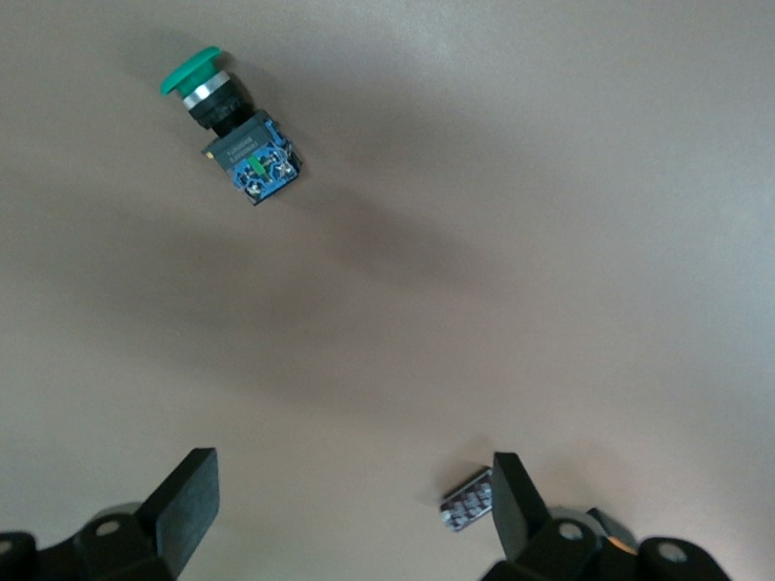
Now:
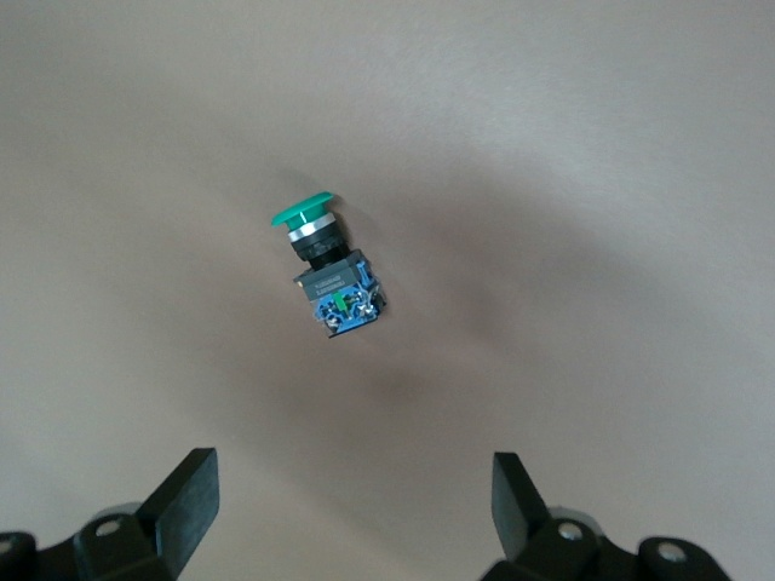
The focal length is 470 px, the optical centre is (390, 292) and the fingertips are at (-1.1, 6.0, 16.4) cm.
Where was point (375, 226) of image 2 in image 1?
[273, 80]
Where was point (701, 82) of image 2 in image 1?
out of view
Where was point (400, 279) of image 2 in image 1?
[310, 134]
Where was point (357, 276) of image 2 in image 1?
[269, 135]
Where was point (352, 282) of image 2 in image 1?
[265, 141]
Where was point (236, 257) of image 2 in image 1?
[128, 139]
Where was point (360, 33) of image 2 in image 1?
out of view
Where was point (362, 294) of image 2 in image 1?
[278, 153]
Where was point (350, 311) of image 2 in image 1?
[269, 174]
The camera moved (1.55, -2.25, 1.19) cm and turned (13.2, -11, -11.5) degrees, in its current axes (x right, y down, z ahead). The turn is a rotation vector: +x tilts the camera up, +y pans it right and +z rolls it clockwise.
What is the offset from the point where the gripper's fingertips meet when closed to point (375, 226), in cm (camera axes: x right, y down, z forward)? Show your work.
Same point in image 1: (273, 80)
Lens distortion: small, but there's too little parallax to triangulate reliably
Estimated depth ~ 28.0 cm
Right of the camera = (x - centre x) * depth / focal length = (375 - 390) * 28.0 / 470 = -0.9 cm
Down from the camera = (y - centre y) * depth / focal length = (226 - 292) * 28.0 / 470 = -3.9 cm
Offset = (right, down, depth) - fingertips = (-0.9, -3.9, 28.0) - (-1.1, 6.0, 16.4) = (0.2, -9.9, 11.6) cm
Between the fingers? no
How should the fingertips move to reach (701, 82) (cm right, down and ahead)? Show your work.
Same point in image 1: out of view, so can't triangulate
Estimated depth ~ 22.7 cm
Right of the camera ~ 15.2 cm
Down from the camera ~ -10.3 cm
Offset = (right, down, depth) - fingertips = (15.2, -10.3, 22.7) - (-1.1, 6.0, 16.4) = (16.3, -16.3, 6.3) cm
Between the fingers? no
